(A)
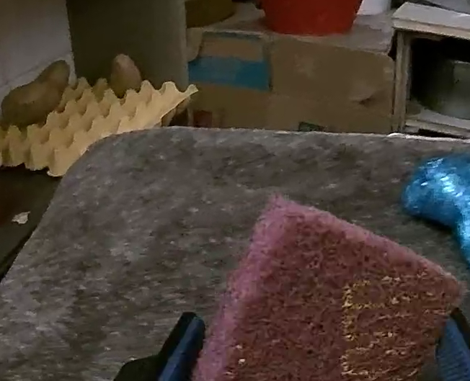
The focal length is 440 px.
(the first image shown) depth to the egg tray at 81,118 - 68.6 cm
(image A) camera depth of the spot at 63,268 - 29.3 cm
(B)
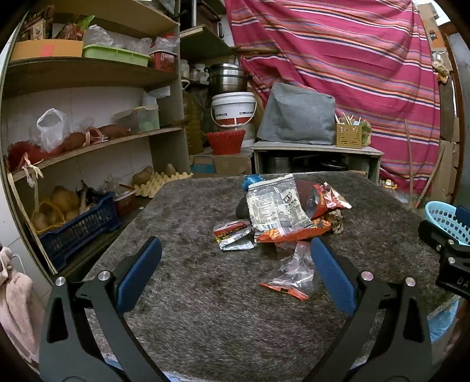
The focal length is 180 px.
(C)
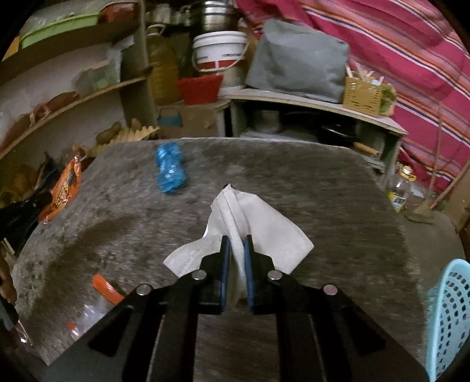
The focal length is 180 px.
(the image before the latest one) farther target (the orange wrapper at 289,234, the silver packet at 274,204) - the silver packet
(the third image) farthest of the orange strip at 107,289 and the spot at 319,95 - the spot at 319,95
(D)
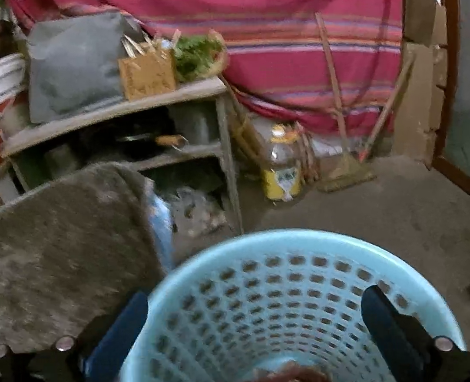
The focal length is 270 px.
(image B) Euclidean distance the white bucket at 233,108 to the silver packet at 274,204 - 95.2 cm
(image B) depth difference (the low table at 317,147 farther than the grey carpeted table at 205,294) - 66.4 cm
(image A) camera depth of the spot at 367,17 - 83.9 cm
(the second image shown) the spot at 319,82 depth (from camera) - 105.1 cm
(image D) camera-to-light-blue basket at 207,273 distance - 23.7 cm
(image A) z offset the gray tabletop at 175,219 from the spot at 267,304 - 23.4 cm
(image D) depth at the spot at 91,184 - 40.3 cm
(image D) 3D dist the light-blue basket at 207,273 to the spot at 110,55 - 75.1 cm
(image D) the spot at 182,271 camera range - 22.2 cm
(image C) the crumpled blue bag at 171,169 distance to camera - 28.1 cm
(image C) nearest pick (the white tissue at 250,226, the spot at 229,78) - the white tissue at 250,226
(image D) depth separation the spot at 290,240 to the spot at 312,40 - 80.2 cm
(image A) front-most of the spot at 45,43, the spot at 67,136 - the spot at 67,136
